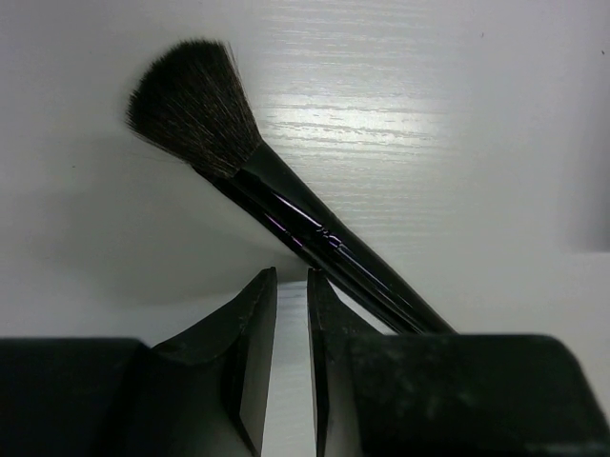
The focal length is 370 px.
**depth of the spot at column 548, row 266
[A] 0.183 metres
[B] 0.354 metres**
A

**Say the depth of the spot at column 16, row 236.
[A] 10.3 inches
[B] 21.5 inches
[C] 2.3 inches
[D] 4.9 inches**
D

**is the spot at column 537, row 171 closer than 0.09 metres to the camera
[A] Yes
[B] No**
B

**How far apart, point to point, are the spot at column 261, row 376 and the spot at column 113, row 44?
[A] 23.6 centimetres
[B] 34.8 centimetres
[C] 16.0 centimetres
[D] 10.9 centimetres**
D

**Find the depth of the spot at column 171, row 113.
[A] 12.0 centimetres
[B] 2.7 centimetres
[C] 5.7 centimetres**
A

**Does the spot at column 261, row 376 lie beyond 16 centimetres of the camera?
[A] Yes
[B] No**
B

